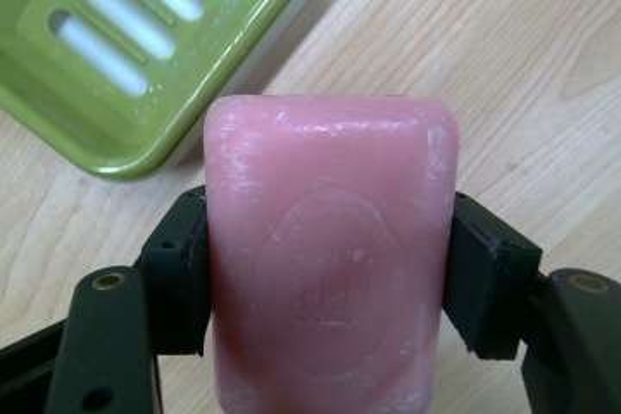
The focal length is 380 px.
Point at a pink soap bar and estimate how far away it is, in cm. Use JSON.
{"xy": [332, 168], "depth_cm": 7.2}
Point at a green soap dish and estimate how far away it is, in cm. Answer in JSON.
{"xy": [109, 71], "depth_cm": 14.1}
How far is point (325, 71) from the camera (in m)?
0.149
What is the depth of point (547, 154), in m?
0.153
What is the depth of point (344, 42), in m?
0.147
